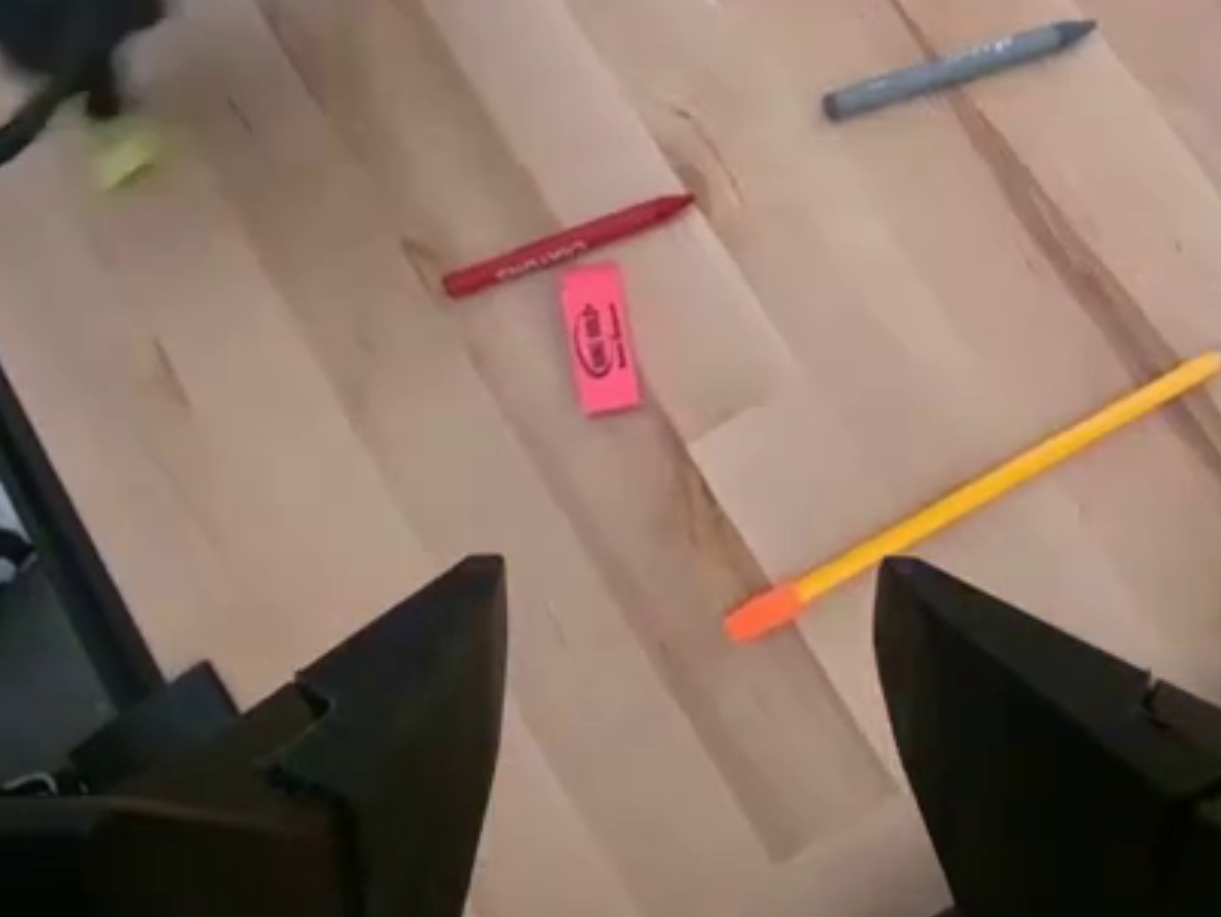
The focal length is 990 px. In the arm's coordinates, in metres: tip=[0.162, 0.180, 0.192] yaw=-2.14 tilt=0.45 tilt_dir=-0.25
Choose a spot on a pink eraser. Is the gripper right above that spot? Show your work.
Pink eraser: pixel (599, 344)
Where the gripper would land: (741, 527)
Error right in the image ≈ -0.045 m
Error up in the image ≈ 0.060 m
Image right, in the arm's axes = (cos(yaw), sin(yaw)) = (cos(-2.14), sin(-2.14)) = (-0.539, -0.842)
Image up, in the arm's axes = (-sin(yaw), cos(yaw)) = (0.842, -0.539)
Move = error right × image right + error up × image up = -0.045 × (-0.539, -0.842) + 0.060 × (0.842, -0.539) = (0.075, 0.006) m
Goal = tip + move = (0.162, 0.180) + (0.075, 0.006) = (0.237, 0.186) m
Distance to move = √(0.075² + 0.006²) = 0.075 m
Lined up (within 0.02 m)? 0.075 ≥ 0.02, so no
